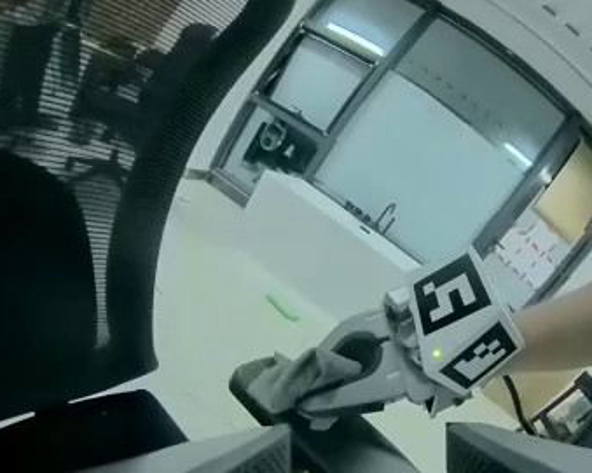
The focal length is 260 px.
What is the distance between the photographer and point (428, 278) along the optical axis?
181 millimetres

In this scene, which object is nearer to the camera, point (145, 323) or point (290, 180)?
point (145, 323)

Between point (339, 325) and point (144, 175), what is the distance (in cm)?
23.2

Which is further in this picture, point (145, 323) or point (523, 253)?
point (523, 253)

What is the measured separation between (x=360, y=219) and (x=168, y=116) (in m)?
2.314

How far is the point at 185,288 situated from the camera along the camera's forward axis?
135.7 centimetres

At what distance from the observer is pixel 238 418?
0.833 meters

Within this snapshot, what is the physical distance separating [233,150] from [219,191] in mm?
457

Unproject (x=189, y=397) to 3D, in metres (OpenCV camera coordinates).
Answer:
(-0.411, 0.544, 0.840)

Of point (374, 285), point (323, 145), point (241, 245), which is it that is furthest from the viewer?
point (323, 145)

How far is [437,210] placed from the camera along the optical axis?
85.35 inches

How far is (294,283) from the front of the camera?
1.828 metres

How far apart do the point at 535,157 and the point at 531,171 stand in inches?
5.93

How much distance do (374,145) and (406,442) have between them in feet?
7.652

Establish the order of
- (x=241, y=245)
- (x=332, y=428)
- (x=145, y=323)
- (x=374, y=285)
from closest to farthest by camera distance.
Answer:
(x=332, y=428)
(x=145, y=323)
(x=374, y=285)
(x=241, y=245)

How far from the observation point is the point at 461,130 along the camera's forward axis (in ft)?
6.718

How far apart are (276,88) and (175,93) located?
2.806 metres

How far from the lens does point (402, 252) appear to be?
6.752 feet

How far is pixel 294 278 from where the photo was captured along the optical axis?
1.825m

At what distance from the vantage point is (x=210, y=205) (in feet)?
8.021

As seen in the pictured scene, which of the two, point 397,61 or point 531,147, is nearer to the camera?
point 531,147

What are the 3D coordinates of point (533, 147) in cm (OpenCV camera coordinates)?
(204.9, -95.5, 179.8)

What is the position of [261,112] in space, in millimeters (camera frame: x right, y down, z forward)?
(-385, -1260, 2748)
